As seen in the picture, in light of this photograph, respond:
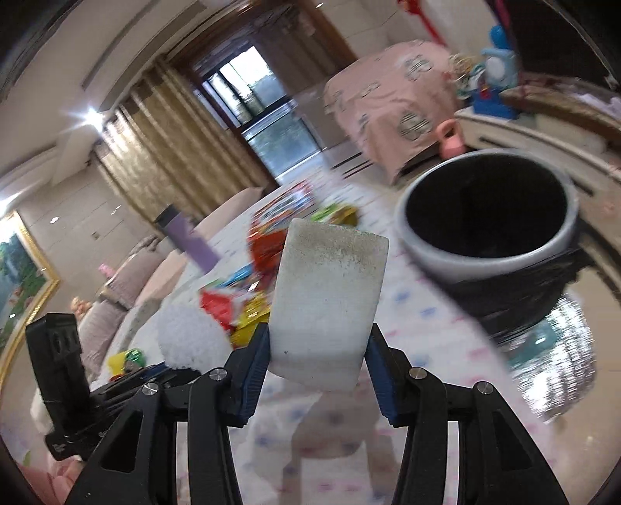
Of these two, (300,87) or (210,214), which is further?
(300,87)

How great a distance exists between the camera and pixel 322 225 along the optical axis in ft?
0.347

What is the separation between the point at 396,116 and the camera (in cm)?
111.0

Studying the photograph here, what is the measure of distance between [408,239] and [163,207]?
2841 millimetres

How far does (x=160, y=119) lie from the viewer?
66.82 inches

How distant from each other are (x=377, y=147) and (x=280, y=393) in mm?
1366

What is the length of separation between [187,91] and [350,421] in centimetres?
258.4

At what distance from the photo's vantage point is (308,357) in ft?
0.335

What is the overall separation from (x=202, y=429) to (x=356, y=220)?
11.56 inches

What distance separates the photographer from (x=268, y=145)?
337.7 cm

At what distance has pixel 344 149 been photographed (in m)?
2.871

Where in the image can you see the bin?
(489, 256)

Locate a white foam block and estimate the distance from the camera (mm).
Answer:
[330,303], 102 mm

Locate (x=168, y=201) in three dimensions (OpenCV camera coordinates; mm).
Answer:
(-1653, -727, 2250)

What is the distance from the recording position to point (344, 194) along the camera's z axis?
0.424 metres

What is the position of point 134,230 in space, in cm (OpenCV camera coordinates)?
(-238.2, -47.4, 246.3)

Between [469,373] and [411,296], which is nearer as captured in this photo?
[469,373]

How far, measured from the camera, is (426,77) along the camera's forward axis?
3.010ft

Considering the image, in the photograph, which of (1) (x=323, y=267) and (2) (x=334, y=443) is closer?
(1) (x=323, y=267)
